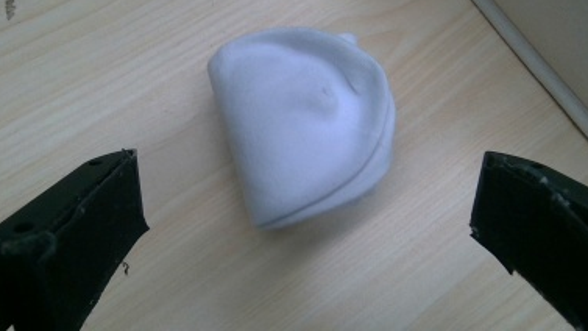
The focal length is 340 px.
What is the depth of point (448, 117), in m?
0.198
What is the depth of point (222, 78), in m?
0.162
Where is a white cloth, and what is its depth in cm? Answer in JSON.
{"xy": [301, 92], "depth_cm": 15.5}
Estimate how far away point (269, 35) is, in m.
0.164
